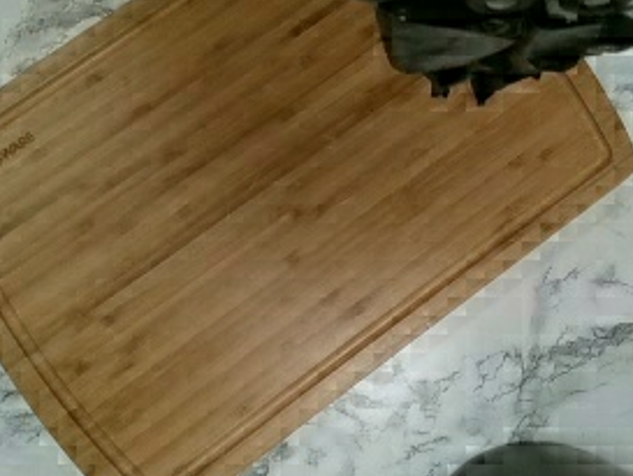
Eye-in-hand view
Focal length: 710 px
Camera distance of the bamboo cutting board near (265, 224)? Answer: ~0.463 meters
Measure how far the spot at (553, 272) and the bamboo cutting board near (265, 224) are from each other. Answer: ~0.194 meters
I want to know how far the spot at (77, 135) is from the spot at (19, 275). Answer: ~0.097 meters
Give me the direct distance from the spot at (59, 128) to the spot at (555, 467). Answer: ~0.376 meters
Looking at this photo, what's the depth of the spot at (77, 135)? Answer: ~0.475 meters
